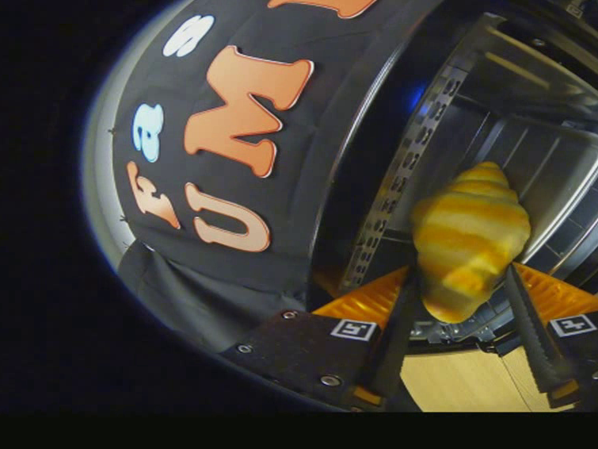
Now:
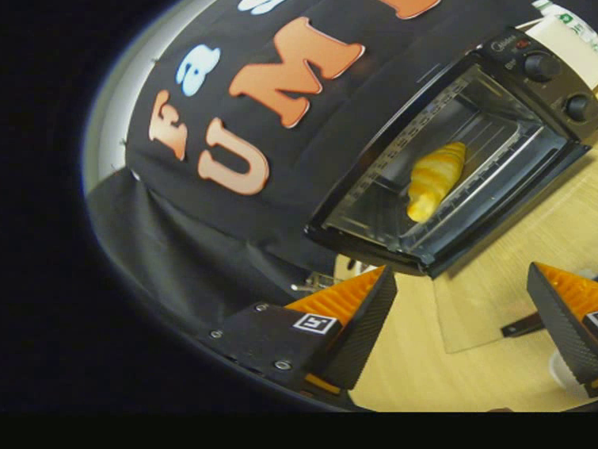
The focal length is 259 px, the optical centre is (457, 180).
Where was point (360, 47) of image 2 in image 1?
[308, 64]
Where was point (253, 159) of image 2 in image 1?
[245, 218]
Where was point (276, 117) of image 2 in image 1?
[245, 168]
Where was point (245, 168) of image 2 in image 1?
[242, 228]
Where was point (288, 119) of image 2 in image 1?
[260, 168]
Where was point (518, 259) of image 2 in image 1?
out of view
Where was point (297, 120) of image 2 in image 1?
[270, 168]
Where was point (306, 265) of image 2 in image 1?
hidden
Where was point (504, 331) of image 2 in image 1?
out of view
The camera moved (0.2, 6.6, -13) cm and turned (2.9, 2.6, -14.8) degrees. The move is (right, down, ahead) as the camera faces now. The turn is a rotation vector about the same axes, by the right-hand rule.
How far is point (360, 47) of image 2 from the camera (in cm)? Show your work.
Same point in image 1: (308, 64)
Lens distortion: too large to triangulate
Depth ≈ 56.9 cm
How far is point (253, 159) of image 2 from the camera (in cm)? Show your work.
Same point in image 1: (245, 218)
Lens distortion: too large to triangulate
Depth ≈ 62.2 cm
